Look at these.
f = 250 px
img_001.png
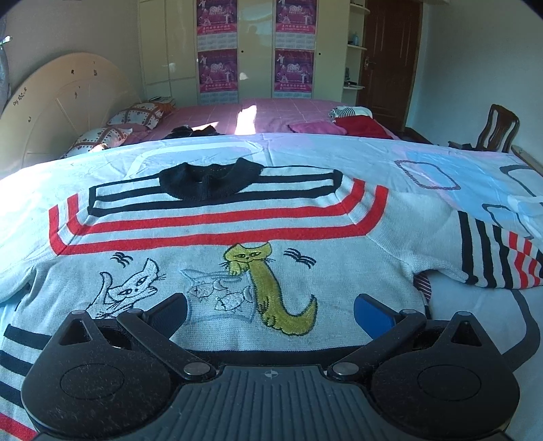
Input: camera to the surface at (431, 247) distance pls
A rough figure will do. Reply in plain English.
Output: The depth of the surface at (431, 247) is 27 cm.
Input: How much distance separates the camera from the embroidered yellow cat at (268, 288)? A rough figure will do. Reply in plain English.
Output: From the look of it, the embroidered yellow cat at (268, 288) is 22 cm from the camera.
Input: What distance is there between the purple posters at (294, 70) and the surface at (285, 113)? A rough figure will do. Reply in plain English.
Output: Measured point to point, the purple posters at (294, 70) and the surface at (285, 113) are 113 cm apart.
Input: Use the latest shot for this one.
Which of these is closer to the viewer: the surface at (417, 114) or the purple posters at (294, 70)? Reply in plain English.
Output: Between the surface at (417, 114) and the purple posters at (294, 70), the one more in the foreground is the purple posters at (294, 70).
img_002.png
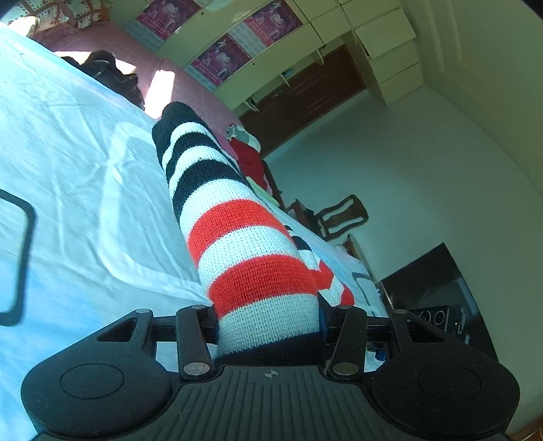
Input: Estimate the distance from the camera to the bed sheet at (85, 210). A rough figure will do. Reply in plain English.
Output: The range from the camera to the bed sheet at (85, 210) is 19 cm.
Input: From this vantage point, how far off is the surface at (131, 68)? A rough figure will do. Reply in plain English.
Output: The distance between the lens and the surface at (131, 68) is 101 cm.
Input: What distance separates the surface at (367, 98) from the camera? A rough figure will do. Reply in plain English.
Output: Relative to the camera, the surface at (367, 98) sits at a depth of 324 cm.
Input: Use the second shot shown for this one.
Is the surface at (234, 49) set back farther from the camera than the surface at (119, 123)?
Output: yes
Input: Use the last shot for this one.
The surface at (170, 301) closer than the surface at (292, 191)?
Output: yes
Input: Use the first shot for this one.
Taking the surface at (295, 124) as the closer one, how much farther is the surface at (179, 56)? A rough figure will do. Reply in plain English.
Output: Seen from the camera, the surface at (179, 56) lies further off than the surface at (295, 124) by about 62 cm.
